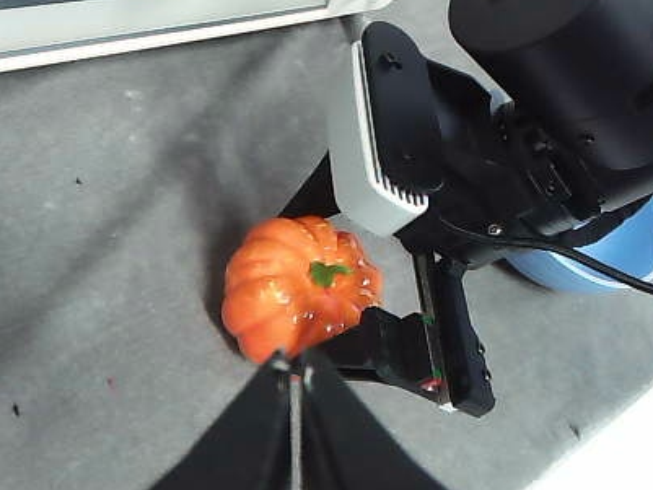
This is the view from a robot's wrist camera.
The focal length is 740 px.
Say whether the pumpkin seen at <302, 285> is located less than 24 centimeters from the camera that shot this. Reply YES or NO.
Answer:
NO.
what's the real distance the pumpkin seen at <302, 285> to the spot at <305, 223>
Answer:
3.6 centimeters.
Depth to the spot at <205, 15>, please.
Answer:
42.6 centimeters.
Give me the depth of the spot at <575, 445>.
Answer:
45.7 centimeters.
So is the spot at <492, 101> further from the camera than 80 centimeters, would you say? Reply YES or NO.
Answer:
NO.
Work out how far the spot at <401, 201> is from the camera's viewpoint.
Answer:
26.4 centimeters.
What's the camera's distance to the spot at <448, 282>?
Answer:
32.7 centimeters.
